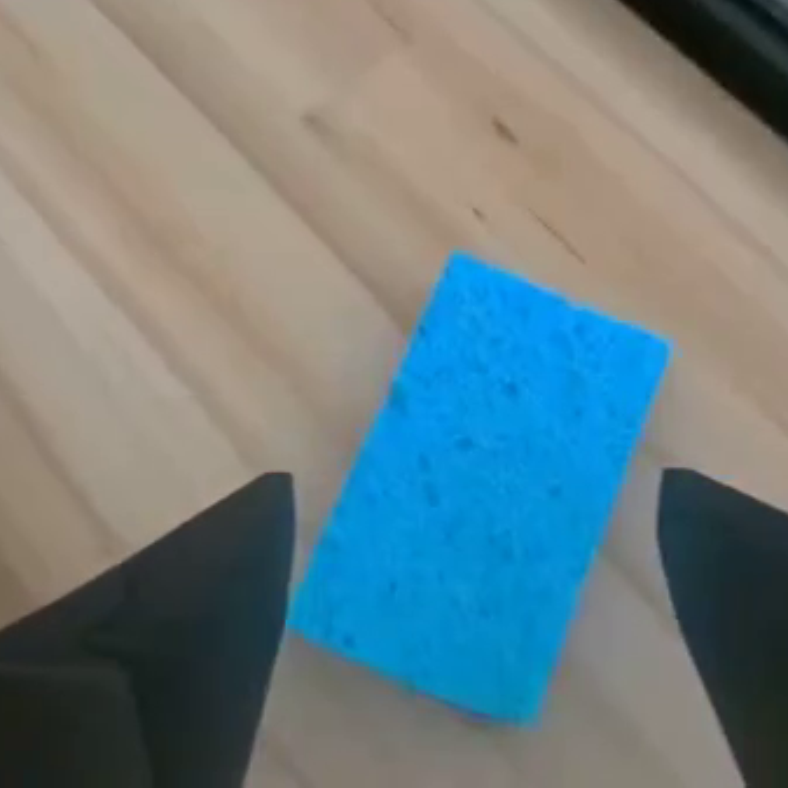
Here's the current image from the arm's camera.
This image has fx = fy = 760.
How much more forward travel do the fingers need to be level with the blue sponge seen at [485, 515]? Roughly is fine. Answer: 6 centimetres
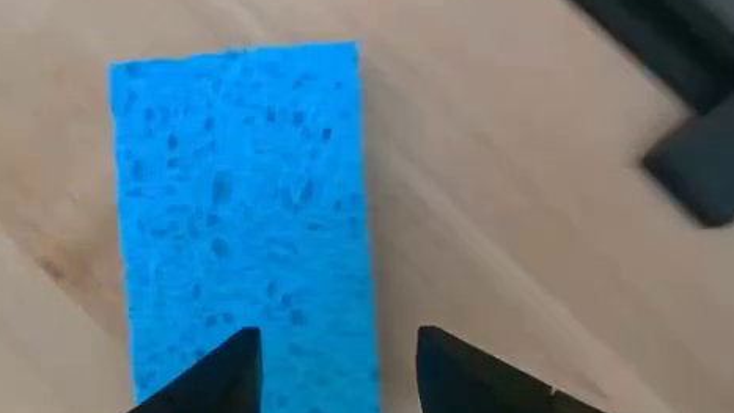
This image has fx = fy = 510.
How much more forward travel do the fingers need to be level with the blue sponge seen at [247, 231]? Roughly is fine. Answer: 2 centimetres
